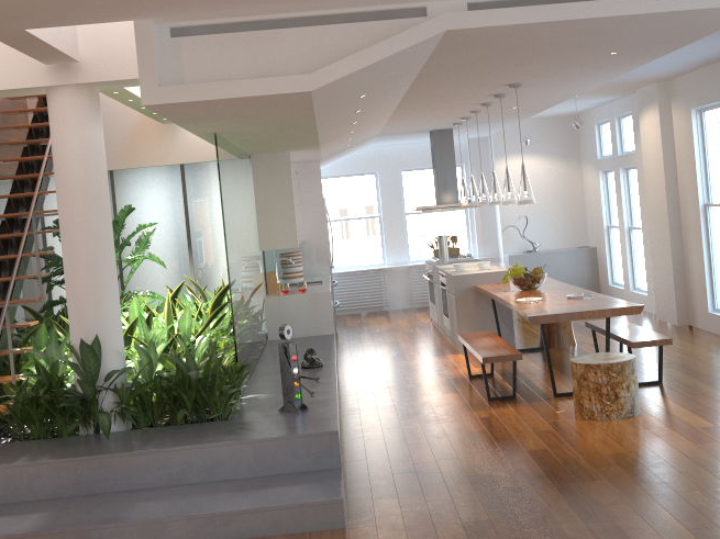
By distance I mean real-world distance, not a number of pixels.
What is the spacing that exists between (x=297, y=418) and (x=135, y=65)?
7.98ft

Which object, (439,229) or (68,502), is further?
(439,229)

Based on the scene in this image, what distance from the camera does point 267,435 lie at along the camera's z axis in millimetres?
5720

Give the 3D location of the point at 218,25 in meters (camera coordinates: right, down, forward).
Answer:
(-0.76, -1.31, 5.18)

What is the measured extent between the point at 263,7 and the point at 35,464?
2874 millimetres

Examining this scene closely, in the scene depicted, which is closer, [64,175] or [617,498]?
[617,498]

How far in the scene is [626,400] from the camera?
268 inches

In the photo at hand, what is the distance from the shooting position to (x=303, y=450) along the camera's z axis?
5.67m

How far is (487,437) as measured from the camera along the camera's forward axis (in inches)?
262

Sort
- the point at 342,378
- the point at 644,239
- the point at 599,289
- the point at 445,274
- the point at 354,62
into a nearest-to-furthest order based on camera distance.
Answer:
the point at 354,62
the point at 342,378
the point at 445,274
the point at 644,239
the point at 599,289

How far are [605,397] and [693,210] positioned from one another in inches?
165

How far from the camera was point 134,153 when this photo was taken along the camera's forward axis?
10382 mm

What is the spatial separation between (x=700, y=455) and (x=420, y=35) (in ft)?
9.70

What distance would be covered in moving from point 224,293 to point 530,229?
6.87 meters

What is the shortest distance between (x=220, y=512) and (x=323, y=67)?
2.38m

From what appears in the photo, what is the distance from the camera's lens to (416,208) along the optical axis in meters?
12.1

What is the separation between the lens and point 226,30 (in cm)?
518

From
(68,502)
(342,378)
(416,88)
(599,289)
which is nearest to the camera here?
(68,502)

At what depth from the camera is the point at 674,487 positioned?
17.1 feet

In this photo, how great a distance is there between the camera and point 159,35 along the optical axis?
513 cm

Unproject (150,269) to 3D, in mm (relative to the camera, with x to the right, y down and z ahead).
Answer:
(-2257, -4, 10550)

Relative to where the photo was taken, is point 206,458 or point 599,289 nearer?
point 206,458

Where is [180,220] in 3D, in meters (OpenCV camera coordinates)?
(-1.93, -0.54, 10.53)
